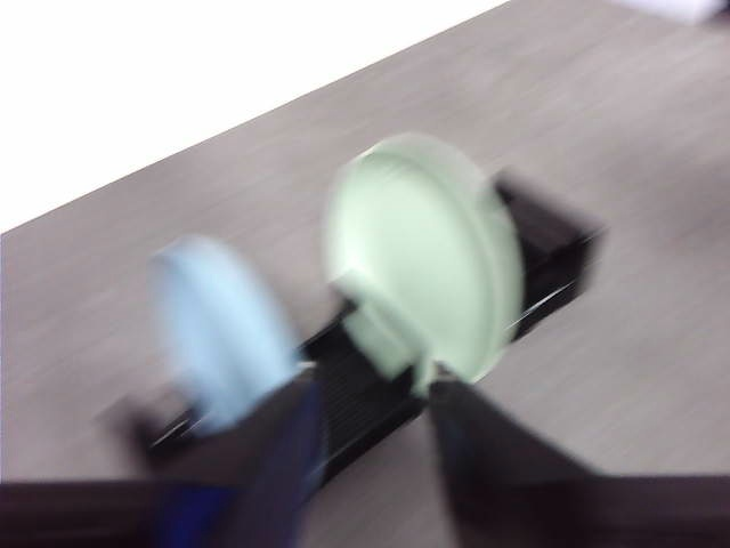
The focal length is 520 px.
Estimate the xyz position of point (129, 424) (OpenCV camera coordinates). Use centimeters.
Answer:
(-18.0, 11.0, 38.4)

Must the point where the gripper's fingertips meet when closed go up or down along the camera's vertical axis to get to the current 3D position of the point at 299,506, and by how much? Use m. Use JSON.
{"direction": "down", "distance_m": 0.024}

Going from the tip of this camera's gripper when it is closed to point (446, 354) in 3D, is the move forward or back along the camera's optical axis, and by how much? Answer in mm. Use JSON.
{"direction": "forward", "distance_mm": 260}

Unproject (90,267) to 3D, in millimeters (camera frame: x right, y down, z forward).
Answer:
(-329, -8, 606)

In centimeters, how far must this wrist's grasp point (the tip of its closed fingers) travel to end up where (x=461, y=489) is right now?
3.8

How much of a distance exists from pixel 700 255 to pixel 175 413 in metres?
0.517

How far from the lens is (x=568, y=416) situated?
418mm

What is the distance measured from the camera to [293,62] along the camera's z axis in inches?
30.34

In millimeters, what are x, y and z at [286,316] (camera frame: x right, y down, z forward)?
(-88, 43, 525)

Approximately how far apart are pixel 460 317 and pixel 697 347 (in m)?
0.220

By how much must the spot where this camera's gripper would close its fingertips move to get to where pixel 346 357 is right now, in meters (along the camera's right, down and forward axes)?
(-0.025, 0.050, 0.343)

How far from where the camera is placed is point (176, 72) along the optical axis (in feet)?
2.233

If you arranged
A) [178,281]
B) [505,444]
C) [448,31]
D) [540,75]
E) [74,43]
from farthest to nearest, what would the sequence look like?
[448,31]
[540,75]
[74,43]
[178,281]
[505,444]

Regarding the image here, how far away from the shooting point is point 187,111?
0.719m

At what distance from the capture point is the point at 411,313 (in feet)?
1.384

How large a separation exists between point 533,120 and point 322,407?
46.6 centimetres

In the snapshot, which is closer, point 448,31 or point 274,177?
point 274,177

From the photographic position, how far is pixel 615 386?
1.405 feet

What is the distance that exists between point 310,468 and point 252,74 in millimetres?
726

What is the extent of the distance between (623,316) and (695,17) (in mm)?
615

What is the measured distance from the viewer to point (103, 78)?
2.078ft

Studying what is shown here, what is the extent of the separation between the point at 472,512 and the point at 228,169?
666 millimetres

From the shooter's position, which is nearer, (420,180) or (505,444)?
(505,444)

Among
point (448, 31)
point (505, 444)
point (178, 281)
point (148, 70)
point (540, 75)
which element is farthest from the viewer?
point (448, 31)

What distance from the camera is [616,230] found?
540 mm

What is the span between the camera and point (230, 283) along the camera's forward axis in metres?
0.295

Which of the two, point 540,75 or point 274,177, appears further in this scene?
point 540,75
